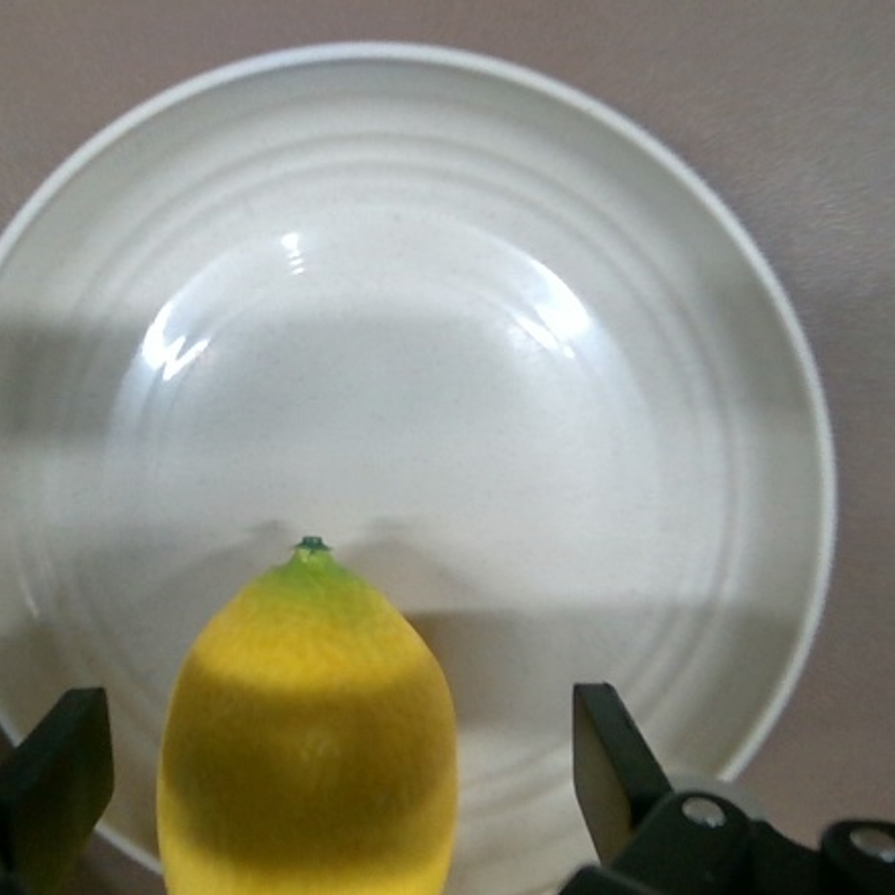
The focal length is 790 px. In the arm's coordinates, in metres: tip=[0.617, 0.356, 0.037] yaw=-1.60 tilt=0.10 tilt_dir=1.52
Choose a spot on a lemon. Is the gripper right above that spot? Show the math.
Lemon: pixel (312, 735)
Going straight down, the gripper lands at: (343, 696)
Gap right in the image ~ -0.002 m
Gap up in the image ~ 0.006 m, after correcting for the viewing angle (in raw pixels, the point is below the landing spot)
Image right, in the arm's axes = (cos(yaw), sin(yaw)) = (cos(-1.60), sin(-1.60)) = (-0.029, -1.000)
Image up, in the arm's axes = (-sin(yaw), cos(yaw)) = (1.000, -0.029)
Move = gap right * image right + gap up * image up = -0.002 * (-0.029, -1.000) + 0.006 * (1.000, -0.029) = (0.006, 0.002) m
New position = tip + move = (0.617, 0.356) + (0.006, 0.002) = (0.623, 0.358) m
Length of the move = sqrt(0.006**2 + 0.002**2) = 0.006 m
Lined up (within 0.02 m)? 0.006 < 0.02, so yes
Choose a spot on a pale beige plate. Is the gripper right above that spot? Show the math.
Pale beige plate: pixel (411, 387)
Going straight down, the gripper lands at: (343, 696)
Gap right in the image ~ 0.012 m
Gap up in the image ~ 0.062 m
Image right, in the arm's axes = (cos(yaw), sin(yaw)) = (cos(-1.60), sin(-1.60)) = (-0.029, -1.000)
Image up, in the arm's axes = (-sin(yaw), cos(yaw)) = (1.000, -0.029)
Move = gap right * image right + gap up * image up = 0.012 * (-0.029, -1.000) + 0.062 * (1.000, -0.029) = (0.062, -0.014) m
New position = tip + move = (0.617, 0.356) + (0.062, -0.014) = (0.679, 0.342) m
Length of the move = sqrt(0.062**2 + (-0.014)**2) = 0.064 m
Lined up (within 0.02 m)? 0.064 >= 0.02, so no
